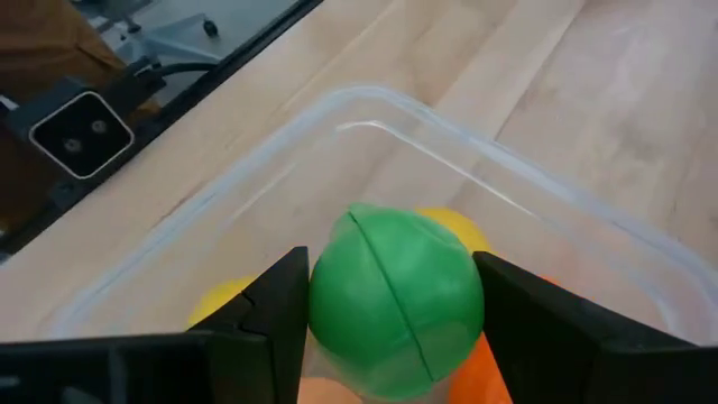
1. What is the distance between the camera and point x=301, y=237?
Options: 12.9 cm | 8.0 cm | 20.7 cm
20.7 cm
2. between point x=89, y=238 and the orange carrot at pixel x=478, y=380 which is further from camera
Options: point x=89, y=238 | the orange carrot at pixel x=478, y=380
point x=89, y=238
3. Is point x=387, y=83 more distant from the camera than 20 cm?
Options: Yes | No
Yes
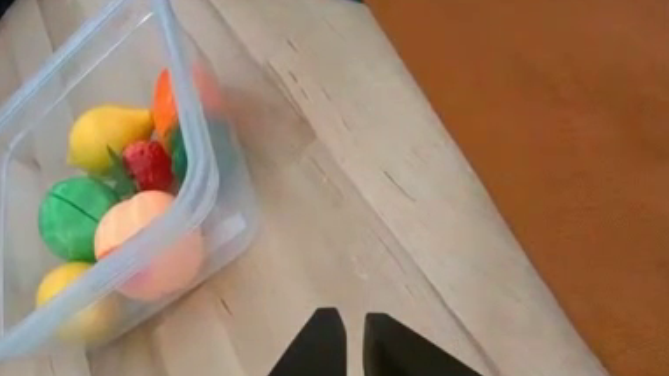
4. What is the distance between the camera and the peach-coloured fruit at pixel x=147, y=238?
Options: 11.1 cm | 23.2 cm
23.2 cm
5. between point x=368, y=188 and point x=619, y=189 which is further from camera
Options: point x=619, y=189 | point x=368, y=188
point x=368, y=188
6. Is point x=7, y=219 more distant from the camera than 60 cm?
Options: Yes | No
No
